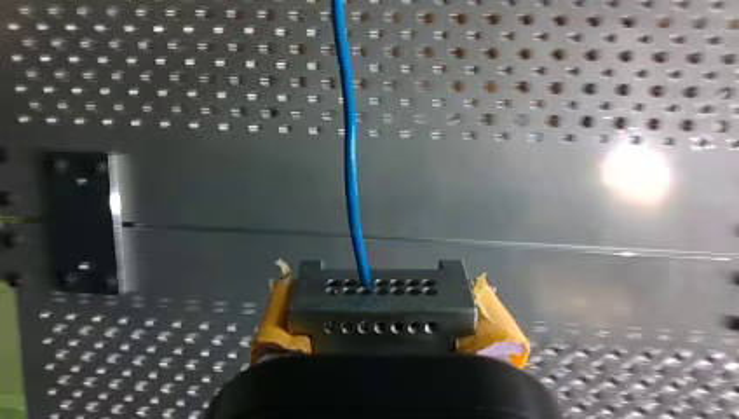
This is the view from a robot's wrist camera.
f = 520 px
* **the bright glare at column 637, row 173 camera depth:** 33 centimeters.
* **estimated depth of the surface at column 586, row 178:** 33 centimeters.
* **the surface at column 635, row 65 z distance from camera:** 32 centimeters.
* **the surface at column 283, row 152–the bright glare at column 637, row 173 distance:** 23 centimeters.
